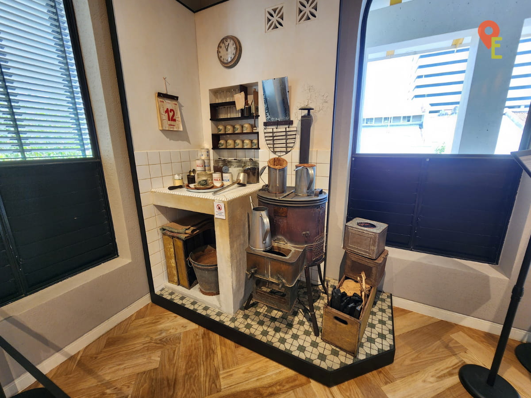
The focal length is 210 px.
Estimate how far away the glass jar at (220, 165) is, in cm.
236.7
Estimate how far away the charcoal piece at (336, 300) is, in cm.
146.3
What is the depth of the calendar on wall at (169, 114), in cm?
195.9
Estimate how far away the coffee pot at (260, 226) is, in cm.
147.6
